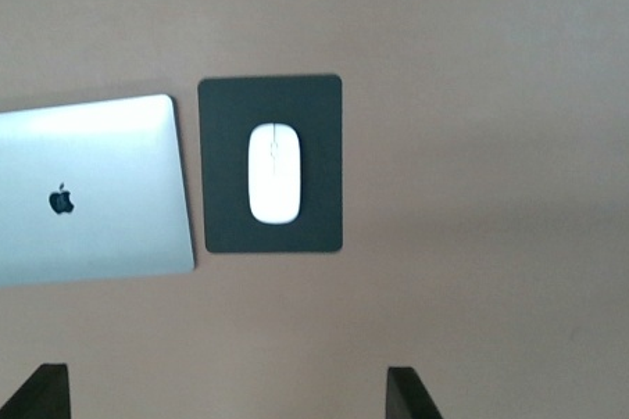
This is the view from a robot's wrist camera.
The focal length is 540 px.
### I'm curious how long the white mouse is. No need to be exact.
11 cm

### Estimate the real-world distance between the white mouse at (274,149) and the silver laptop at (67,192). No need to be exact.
25 cm

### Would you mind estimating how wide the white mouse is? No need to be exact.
6 cm

